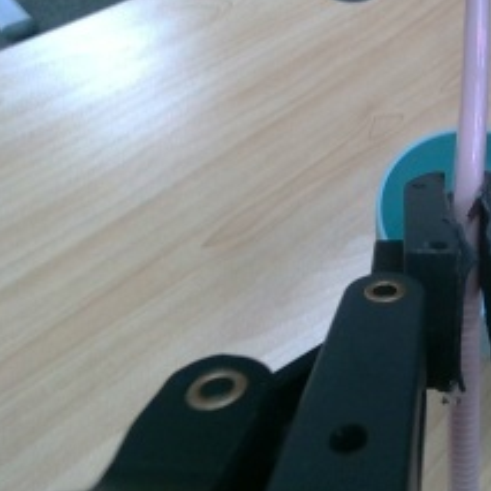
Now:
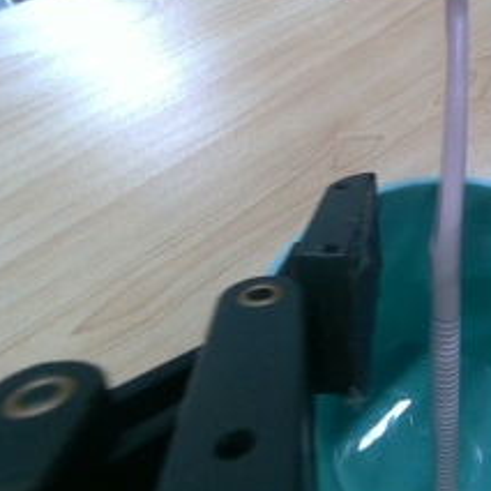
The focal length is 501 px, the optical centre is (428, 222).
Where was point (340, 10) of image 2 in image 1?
[363, 16]
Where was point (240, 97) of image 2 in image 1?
[296, 84]
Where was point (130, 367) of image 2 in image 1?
[247, 269]
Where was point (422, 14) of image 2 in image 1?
[427, 22]
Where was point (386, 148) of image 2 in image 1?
[407, 123]
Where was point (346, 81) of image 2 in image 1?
[374, 73]
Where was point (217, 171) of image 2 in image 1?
[286, 138]
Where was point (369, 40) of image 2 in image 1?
[388, 41]
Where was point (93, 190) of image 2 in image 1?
[198, 150]
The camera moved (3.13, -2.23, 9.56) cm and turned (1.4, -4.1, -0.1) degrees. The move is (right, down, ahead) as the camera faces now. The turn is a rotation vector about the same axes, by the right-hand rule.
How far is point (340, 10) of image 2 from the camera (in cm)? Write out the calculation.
Same point in image 1: (363, 16)
Lens distortion: small
Corrected for the turn = (363, 16) rotated by (-1.4, 4.1, 0.1) degrees = (400, 31)
Shift in x = 400 − 340 = 60 px
Pixels from centre = 400 − 428 = -28 px
Depth = (focal length × move right − pixels from centre × move ahead) ÷ shift = (501 × 3.13 − (-28) × 9.56) ÷ 60 = (1568.13 − (-267.68)) ÷ 60 = 1835.81 ÷ 60 = 30.6 cm
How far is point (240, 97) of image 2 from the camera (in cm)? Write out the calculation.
Same point in image 1: (296, 84)
Lens distortion: small
Corrected for the turn = (296, 84) rotated by (-1.4, 4.1, 0.1) degrees = (335, 99)
Shift in x = 335 − 240 = 95 px
Pixels from centre = 335 − 428 = -93 px
Depth = (focal length × move right − pixels from centre × move ahead) ÷ shift = (501 × 3.13 − (-93) × 9.56) ÷ 95 = (1568.13 − (-889.08)) ÷ 95 = 2457.21 ÷ 95 = 25.9 cm
